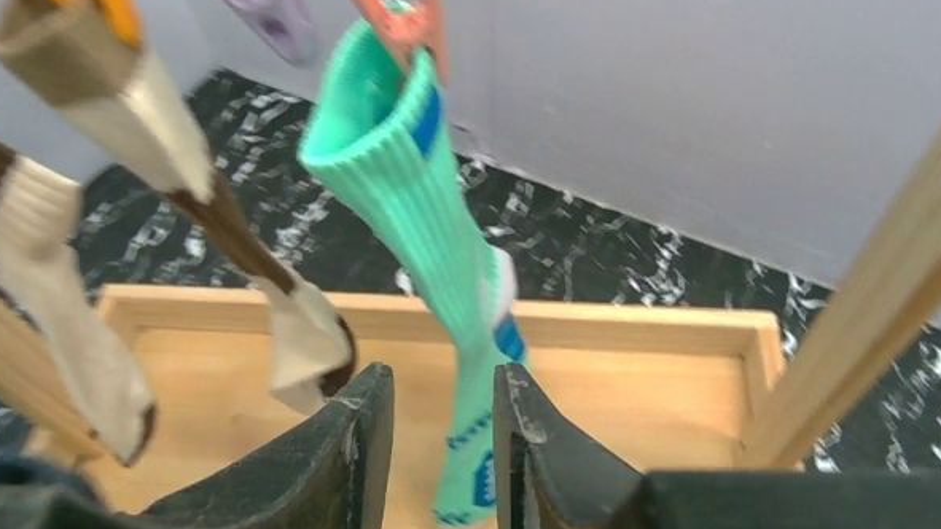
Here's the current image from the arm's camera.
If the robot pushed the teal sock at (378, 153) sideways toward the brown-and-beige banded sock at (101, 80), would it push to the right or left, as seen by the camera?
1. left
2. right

1.

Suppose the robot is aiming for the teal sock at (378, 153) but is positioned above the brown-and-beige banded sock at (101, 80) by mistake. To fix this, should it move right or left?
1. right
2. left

1.

